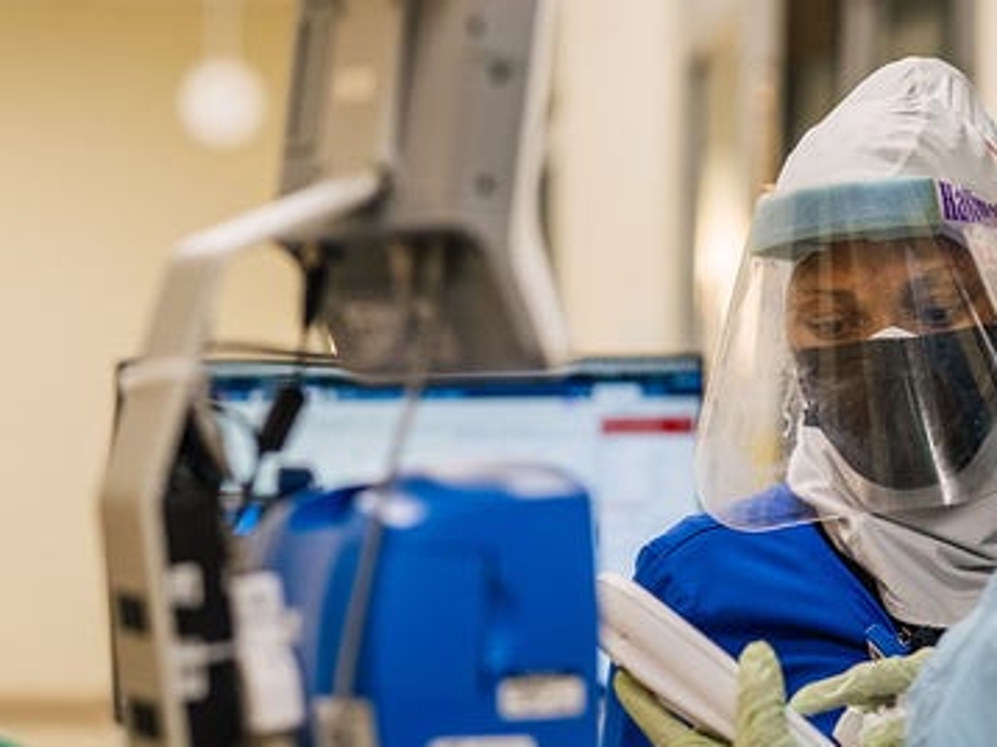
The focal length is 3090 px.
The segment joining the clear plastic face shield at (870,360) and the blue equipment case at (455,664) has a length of 0.77 metres.
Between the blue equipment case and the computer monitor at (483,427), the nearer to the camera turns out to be the blue equipment case.
